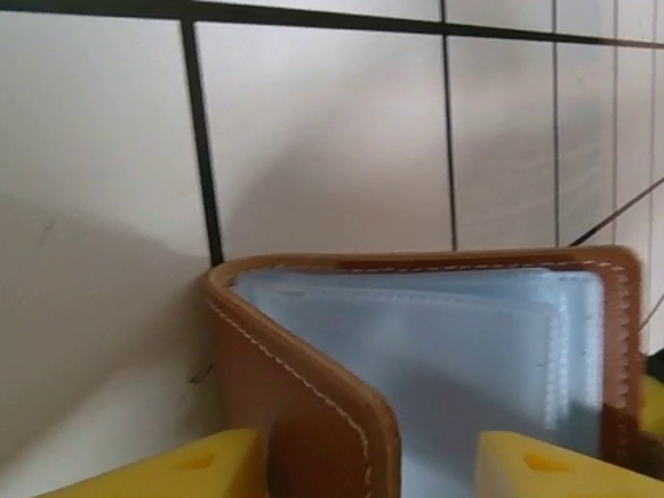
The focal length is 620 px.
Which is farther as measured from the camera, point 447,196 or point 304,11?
point 447,196

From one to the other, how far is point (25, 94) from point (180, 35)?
3.2 cm

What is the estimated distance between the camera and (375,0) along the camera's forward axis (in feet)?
0.531

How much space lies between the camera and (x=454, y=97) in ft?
0.655

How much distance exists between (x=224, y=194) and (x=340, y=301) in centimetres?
3.2

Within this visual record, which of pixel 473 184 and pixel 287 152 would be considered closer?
pixel 287 152

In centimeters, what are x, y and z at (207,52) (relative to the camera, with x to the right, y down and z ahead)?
(-2.4, -3.8, 12.1)

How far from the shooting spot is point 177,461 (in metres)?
0.081

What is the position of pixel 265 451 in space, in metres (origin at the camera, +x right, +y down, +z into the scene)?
(-0.011, 0.033, 0.102)

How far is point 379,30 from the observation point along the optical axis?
164 mm

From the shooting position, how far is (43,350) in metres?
0.101

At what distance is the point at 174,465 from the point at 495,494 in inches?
1.65

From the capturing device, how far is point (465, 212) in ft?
0.696

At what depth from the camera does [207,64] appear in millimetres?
121

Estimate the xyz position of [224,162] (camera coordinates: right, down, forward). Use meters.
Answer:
(-0.022, -0.018, 0.127)

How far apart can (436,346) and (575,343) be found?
0.028 metres

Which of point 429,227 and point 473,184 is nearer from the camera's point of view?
point 429,227

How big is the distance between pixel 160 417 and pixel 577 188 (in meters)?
0.249

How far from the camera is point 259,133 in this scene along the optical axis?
13.4 cm

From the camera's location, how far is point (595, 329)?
121 millimetres

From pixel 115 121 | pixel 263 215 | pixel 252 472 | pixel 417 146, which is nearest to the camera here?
pixel 252 472

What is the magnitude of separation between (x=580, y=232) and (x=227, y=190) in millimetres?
239

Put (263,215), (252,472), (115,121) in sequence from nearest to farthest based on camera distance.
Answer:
1. (252,472)
2. (115,121)
3. (263,215)
